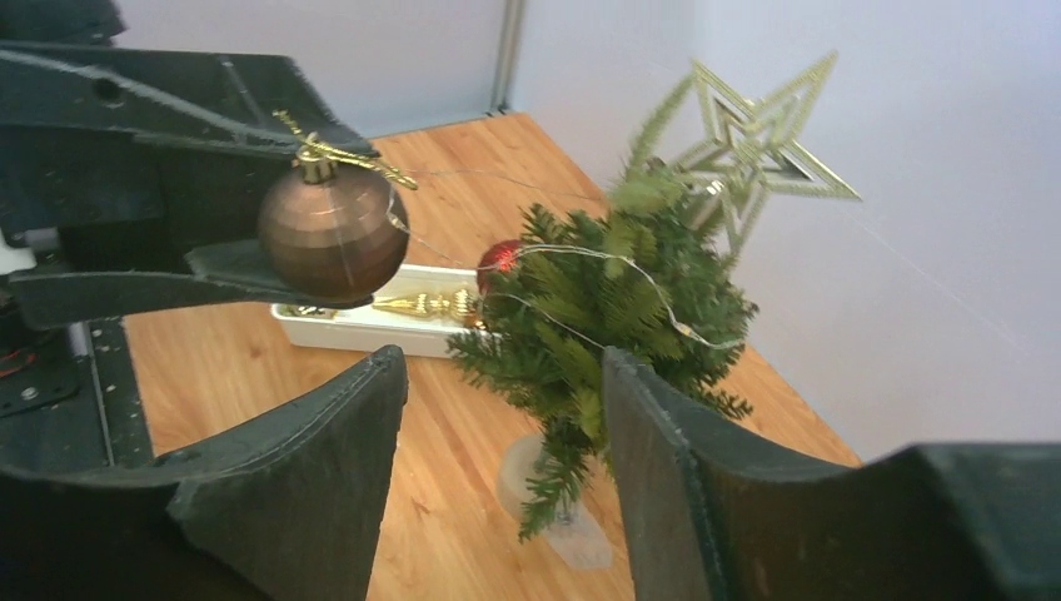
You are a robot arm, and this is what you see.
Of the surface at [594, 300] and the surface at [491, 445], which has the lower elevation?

The surface at [491, 445].

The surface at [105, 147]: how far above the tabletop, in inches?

16.6 inches.

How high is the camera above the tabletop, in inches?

21.8 inches.

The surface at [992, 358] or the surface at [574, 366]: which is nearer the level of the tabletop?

The surface at [992, 358].

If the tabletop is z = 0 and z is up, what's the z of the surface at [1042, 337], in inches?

9.9 inches.

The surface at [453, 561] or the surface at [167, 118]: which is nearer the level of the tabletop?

The surface at [453, 561].

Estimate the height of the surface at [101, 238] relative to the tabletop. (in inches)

15.3 inches.

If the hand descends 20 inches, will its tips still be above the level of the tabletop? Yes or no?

No.

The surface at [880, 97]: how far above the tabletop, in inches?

13.6 inches.

